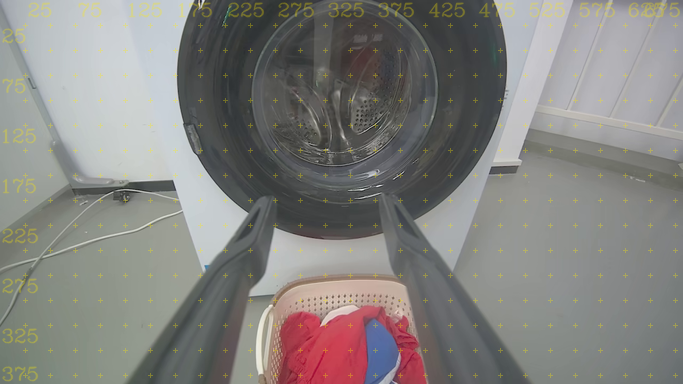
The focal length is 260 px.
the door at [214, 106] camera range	15 inches.
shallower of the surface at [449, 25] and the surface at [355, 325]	The surface at [449, 25].
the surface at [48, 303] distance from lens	25 inches.
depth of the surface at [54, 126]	36 inches.
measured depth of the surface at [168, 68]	14 inches.
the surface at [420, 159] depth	19 inches.
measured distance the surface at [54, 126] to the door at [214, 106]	40 inches.
